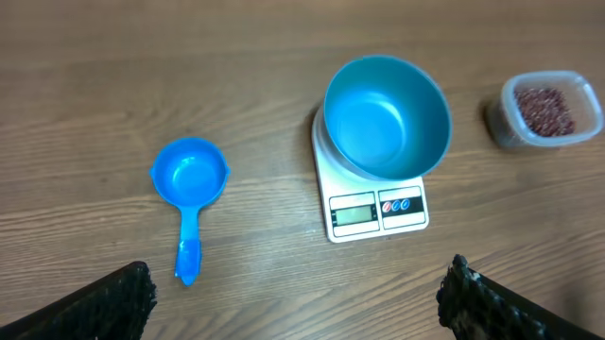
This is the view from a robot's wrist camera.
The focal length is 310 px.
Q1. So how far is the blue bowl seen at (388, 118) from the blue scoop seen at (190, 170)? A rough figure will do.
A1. Straight line: 29 centimetres.

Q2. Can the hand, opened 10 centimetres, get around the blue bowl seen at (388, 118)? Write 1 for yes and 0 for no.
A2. 0

